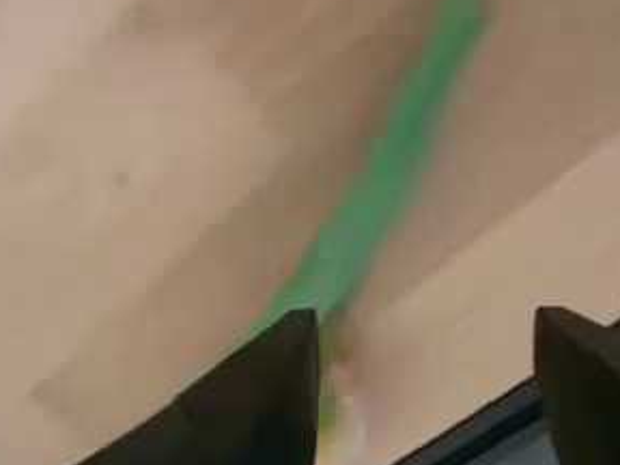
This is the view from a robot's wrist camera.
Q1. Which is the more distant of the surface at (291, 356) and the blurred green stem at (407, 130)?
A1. The blurred green stem at (407, 130).

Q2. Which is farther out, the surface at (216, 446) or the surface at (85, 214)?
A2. The surface at (85, 214).

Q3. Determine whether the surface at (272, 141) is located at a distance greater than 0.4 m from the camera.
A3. No.

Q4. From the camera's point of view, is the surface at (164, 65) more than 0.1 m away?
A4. Yes.

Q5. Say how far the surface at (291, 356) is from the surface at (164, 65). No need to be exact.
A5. Approximately 0.10 m.

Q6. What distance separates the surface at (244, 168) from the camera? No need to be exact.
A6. Approximately 0.17 m.

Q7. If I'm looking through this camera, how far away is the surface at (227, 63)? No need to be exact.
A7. Approximately 0.16 m.

